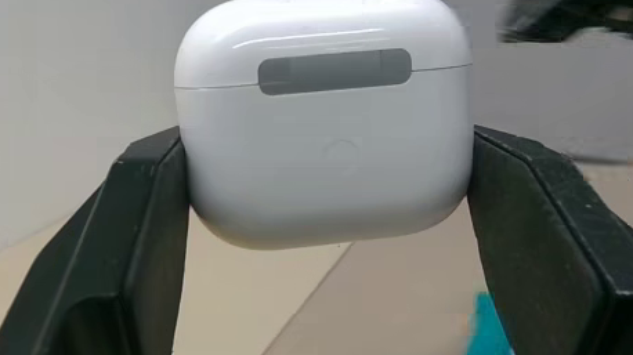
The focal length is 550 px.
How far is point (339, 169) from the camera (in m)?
0.089
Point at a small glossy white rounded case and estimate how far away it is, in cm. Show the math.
Position in the image: (325, 112)
Edges: (180, 129), (469, 107)
Apparent size = √((469 − 180)² + (129 − 107)²) = 290 px
Physical size ≈ 4.8 cm
Depth = focal length × physical size / apparent size = 550 × 4.8 / 290 = 9.1 cm
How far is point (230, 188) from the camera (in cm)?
8.9
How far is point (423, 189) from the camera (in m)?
0.090
